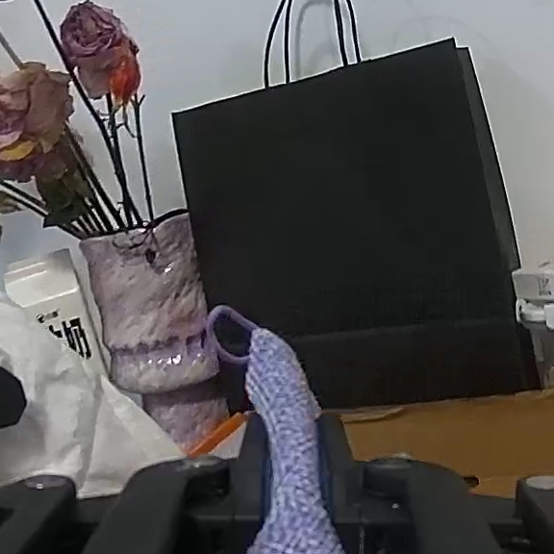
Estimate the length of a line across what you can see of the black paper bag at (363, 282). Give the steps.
Physical span ≈ 25.9 cm
Edges: (318, 75), (390, 402)
Apparent span = sqrt((390 - 318)^2 + (402 - 75)^2) = 335 px
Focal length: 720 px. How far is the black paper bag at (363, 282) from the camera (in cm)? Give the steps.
Distance from the camera = focal length * physical span / apparent span = 720 * 25.9 / 335 = 55.7 cm
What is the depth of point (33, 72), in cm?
52.3
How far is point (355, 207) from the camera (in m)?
0.537
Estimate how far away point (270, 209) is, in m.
0.567
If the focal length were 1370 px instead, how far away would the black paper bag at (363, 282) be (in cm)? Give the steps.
Distance from the camera = focal length * physical span / apparent span = 1370 * 25.9 / 335 = 105.9 cm
